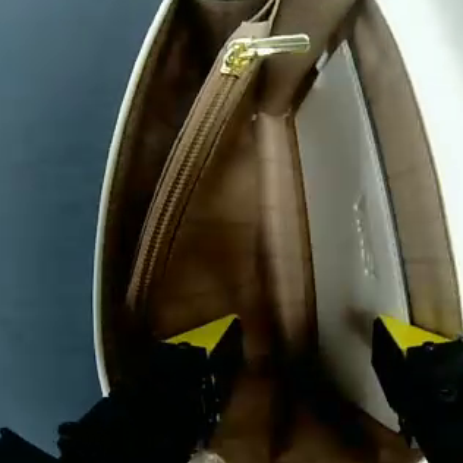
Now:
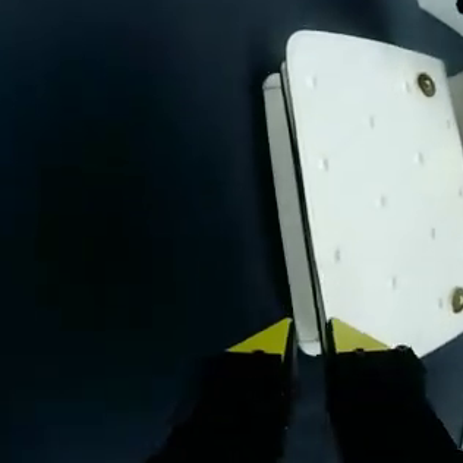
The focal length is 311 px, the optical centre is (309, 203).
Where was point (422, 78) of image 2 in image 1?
moved
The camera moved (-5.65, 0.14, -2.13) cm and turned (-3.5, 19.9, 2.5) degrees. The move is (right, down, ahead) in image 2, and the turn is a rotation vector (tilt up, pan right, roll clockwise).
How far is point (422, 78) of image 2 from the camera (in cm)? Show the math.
Same point in image 1: it moved, so can't triangulate
Depth by eye ≈ 18.0 cm
